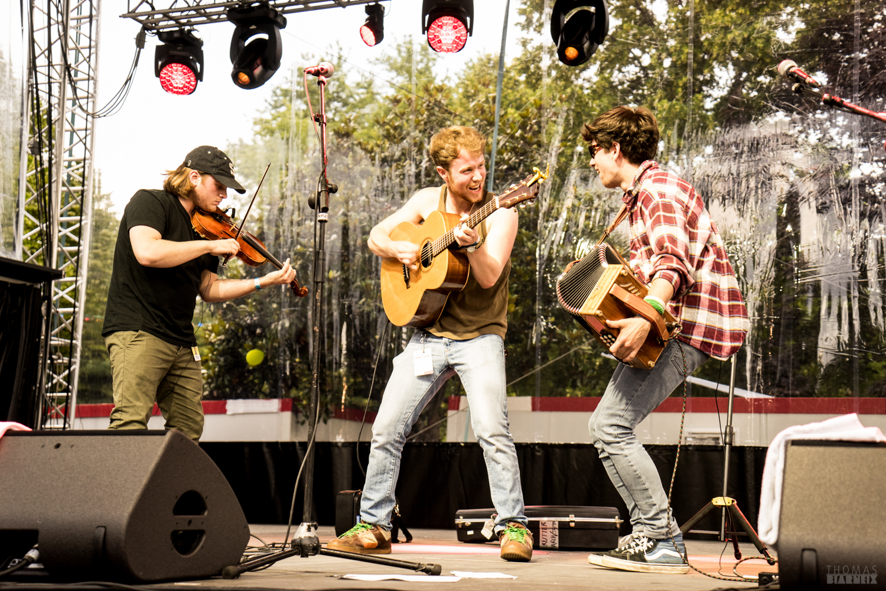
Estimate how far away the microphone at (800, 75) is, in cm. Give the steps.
Edge pixels: (784, 59), (817, 88)
Physical size across the line of sight ≈ 18.9 cm
Apparent size = √((817 − 784)² + (88 − 59)²) = 44 px
Focal length ≈ 750 px
Depth = focal length × physical size / apparent size = 750 × 18.9 / 44 = 322.2 cm
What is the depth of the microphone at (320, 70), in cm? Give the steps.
Edge pixels: (305, 68), (333, 72)
Physical size across the line of sight ≈ 12.6 cm
Apparent size = √((333 − 305)² + (72 − 68)²) = 28 px
Depth = focal length × physical size / apparent size = 750 × 12.6 / 28 = 337.5 cm
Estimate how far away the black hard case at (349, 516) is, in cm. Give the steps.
Edge pixels: (342, 490), (341, 536)
Physical size across the line of sight ≈ 25.4 cm
Apparent size = √((342 − 341)² + (536 − 490)²) = 46 px
Depth = focal length × physical size / apparent size = 750 × 25.4 / 46 = 414.1 cm
